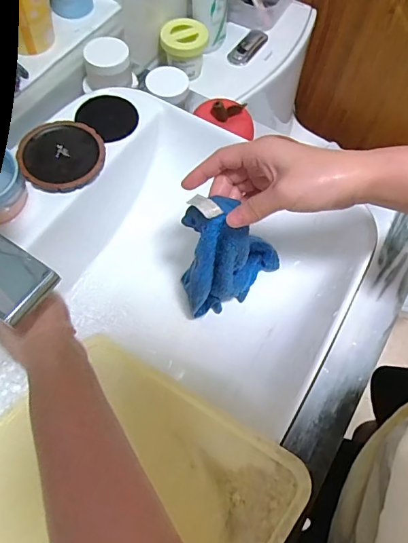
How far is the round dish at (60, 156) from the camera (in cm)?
47.4
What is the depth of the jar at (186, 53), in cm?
76.1
